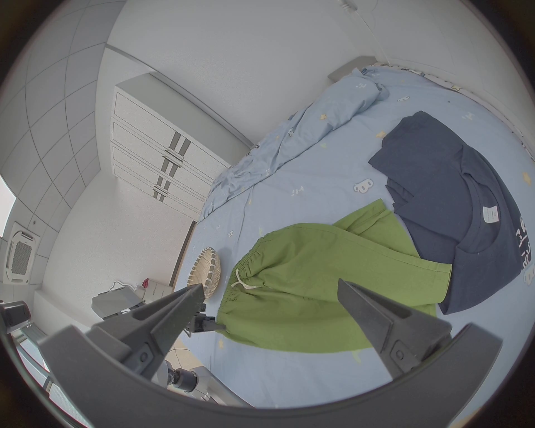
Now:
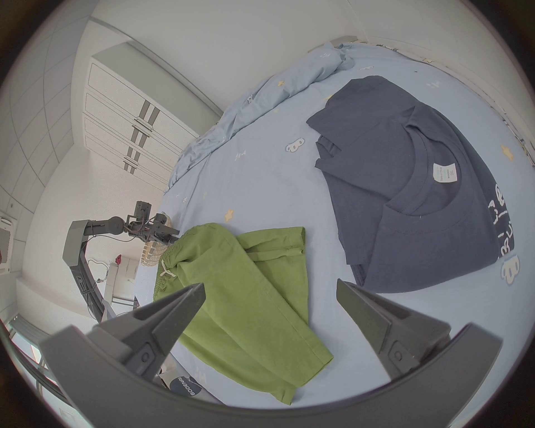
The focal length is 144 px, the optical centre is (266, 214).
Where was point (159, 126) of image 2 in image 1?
[190, 156]
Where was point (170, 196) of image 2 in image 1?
[208, 227]
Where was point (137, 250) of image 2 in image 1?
[165, 275]
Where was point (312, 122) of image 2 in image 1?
[376, 163]
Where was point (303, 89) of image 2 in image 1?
[346, 122]
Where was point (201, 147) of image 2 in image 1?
[241, 180]
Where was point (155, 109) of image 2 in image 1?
[186, 140]
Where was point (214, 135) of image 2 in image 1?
[255, 168]
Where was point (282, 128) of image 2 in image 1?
[341, 165]
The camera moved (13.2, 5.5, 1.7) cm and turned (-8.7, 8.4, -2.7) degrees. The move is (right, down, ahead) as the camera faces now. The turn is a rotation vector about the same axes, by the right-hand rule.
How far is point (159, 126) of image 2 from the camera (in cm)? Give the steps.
Same point in image 1: (190, 156)
Lens distortion: too large to triangulate
Depth by eye ≈ 108.8 cm
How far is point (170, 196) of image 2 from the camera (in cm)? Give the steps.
Same point in image 1: (208, 227)
Lens distortion: too large to triangulate
Depth by eye ≈ 97.5 cm
